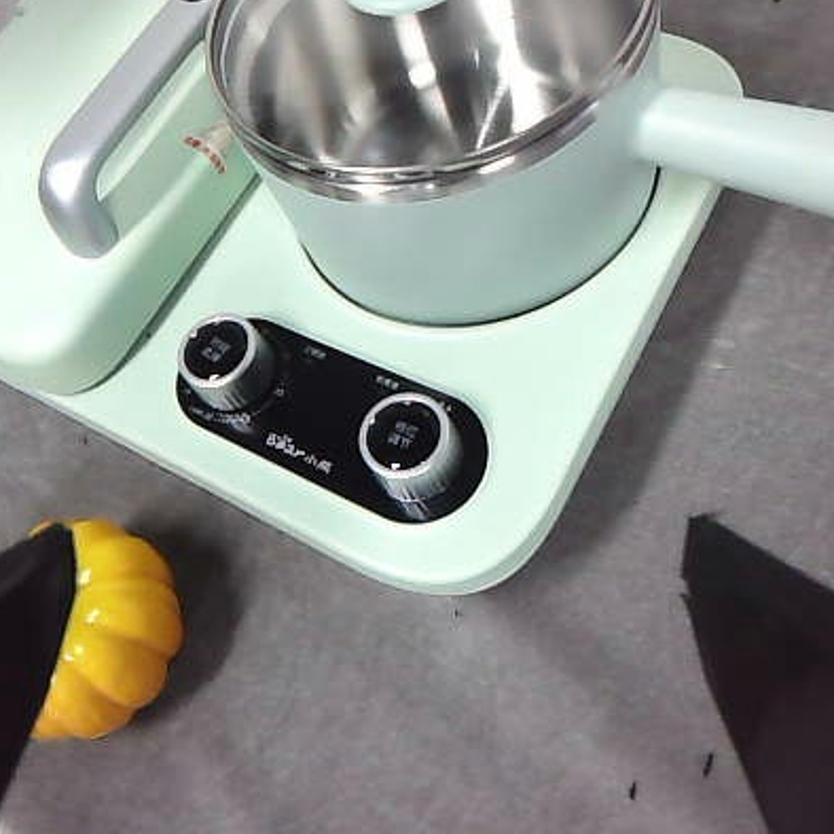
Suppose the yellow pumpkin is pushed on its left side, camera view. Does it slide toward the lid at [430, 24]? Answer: Yes.
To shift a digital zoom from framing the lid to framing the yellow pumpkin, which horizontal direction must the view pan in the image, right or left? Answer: Left.
